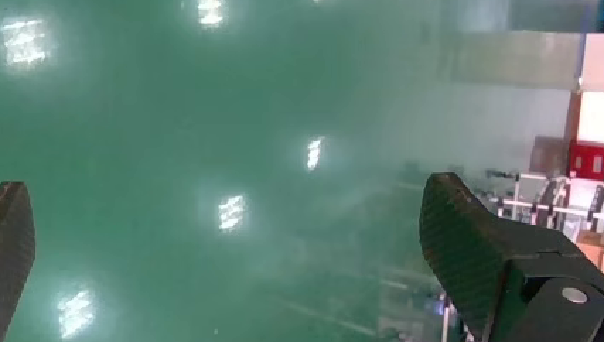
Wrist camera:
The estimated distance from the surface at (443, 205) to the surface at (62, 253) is 46.5 cm.
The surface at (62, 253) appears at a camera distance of 53.5 cm.
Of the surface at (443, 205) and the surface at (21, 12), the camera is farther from the surface at (21, 12).
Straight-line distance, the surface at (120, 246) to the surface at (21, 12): 25.6 cm.
